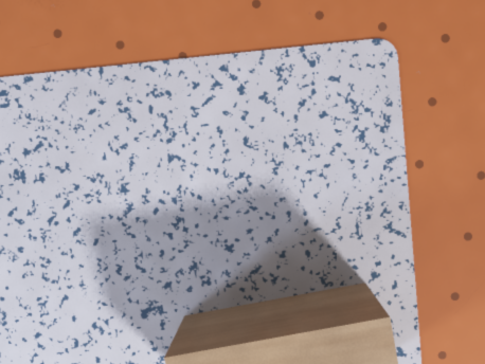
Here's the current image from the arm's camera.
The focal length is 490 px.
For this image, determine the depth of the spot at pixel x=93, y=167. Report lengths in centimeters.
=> about 27.5 centimeters
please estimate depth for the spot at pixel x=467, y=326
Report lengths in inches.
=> about 10.7 inches
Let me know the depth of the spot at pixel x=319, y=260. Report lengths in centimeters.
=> about 27.3 centimeters
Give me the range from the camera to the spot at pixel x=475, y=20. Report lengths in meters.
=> about 0.260 meters
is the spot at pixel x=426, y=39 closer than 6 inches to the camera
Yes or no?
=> no
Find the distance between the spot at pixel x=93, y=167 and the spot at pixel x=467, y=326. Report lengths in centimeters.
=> about 22.8 centimeters
